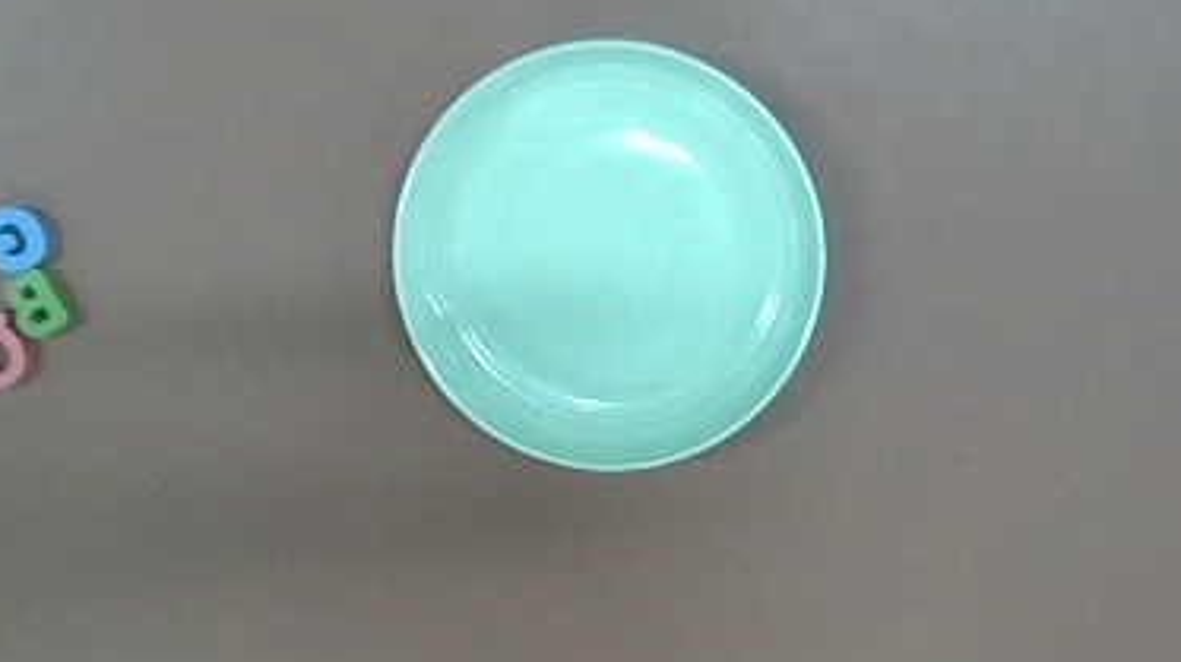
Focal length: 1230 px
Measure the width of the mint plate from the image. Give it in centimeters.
Maybe 19.9cm.
